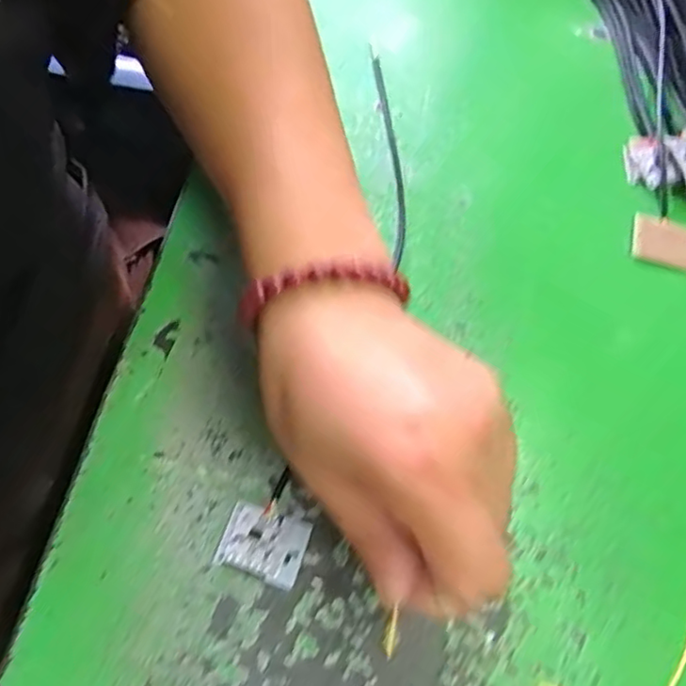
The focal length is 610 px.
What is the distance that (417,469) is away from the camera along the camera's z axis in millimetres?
171

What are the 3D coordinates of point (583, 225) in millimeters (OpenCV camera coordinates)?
(129, -63, 331)

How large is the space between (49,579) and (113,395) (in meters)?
0.08

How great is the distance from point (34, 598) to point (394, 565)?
138 millimetres

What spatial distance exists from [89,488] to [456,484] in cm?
15.3

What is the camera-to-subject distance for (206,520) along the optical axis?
23.9 cm

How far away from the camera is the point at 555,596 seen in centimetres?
23.7

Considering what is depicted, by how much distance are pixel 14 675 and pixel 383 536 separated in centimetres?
14.4

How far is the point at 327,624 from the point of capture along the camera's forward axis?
0.23 meters

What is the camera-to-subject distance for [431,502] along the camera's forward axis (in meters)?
0.17

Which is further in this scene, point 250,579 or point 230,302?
point 230,302

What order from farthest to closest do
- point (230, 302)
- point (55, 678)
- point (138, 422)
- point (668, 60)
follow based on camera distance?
point (668, 60) > point (230, 302) > point (138, 422) > point (55, 678)

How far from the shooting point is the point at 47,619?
0.720 feet

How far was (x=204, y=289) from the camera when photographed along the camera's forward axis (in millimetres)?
287

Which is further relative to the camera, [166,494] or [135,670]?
[166,494]

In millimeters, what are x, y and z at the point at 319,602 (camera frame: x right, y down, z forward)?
(-9, 100, 231)

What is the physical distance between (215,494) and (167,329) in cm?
8.0

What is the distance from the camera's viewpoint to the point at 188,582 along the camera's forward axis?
0.23 metres

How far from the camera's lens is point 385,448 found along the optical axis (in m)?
0.17

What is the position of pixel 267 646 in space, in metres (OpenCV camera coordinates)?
(-0.028, 0.113, 0.222)

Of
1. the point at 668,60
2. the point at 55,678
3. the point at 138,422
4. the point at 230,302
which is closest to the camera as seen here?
the point at 55,678

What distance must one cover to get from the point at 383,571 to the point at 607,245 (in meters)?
0.22

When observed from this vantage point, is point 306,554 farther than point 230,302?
No
